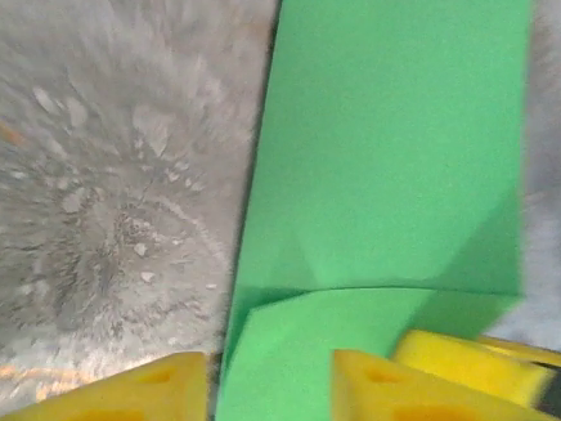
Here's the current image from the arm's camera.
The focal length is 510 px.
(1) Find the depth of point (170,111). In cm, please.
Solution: Approximately 10.3 centimeters.
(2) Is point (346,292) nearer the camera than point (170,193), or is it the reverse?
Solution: Point (170,193).
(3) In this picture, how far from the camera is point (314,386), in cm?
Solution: 15.6 centimeters, roughly.
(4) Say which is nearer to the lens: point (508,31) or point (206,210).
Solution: Point (206,210) is the nearer one.
